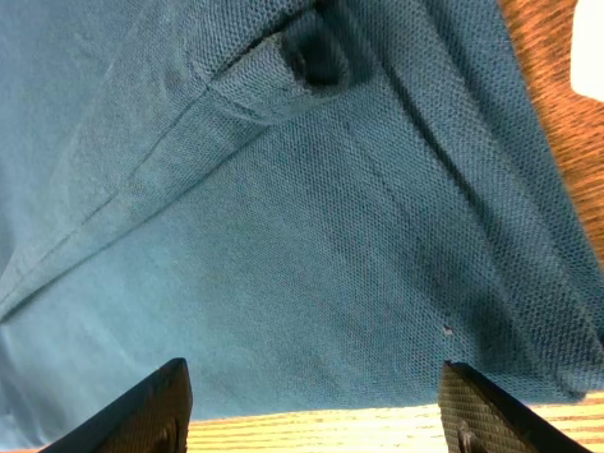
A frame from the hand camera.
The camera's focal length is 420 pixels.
In the approach direction, what's the distance between the fingertips and the blue cloth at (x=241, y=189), in cm? A rough figure will do. Reply in plain English.
Estimated 6 cm.
The blue cloth, left or right of the fingertips, and how much, in cm? A rough figure will do. Reply in plain English.
Roughly 3 cm to the left.
